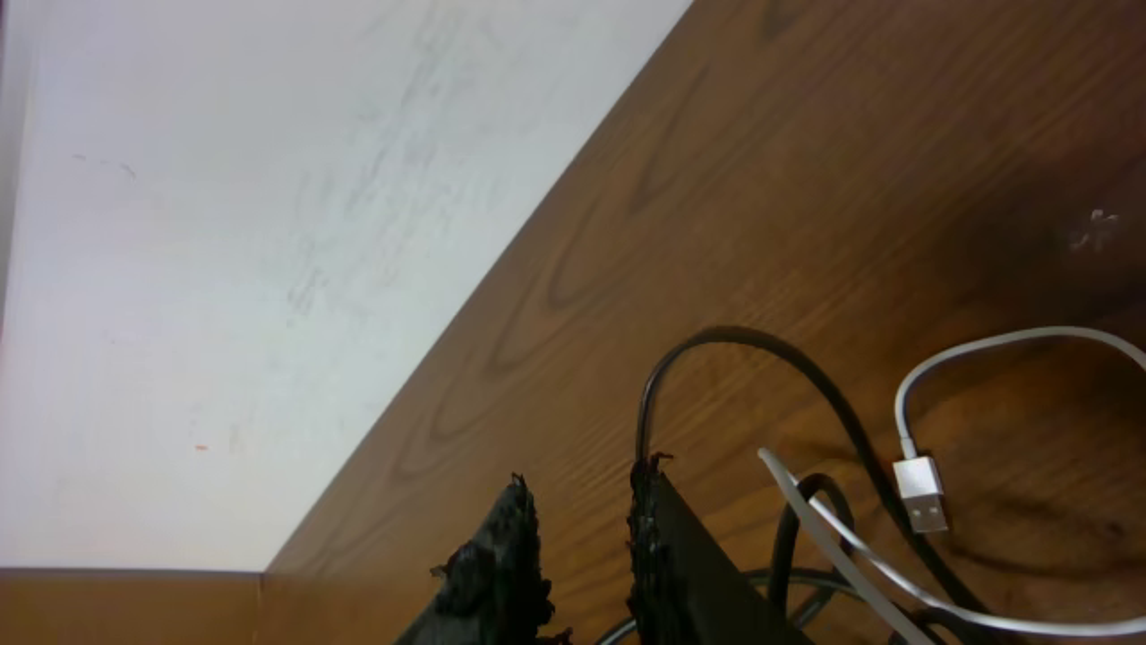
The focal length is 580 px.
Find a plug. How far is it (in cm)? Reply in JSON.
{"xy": [917, 473], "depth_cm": 21.6}
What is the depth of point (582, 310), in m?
0.42
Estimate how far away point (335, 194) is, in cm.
47.2
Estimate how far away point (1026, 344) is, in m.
0.20
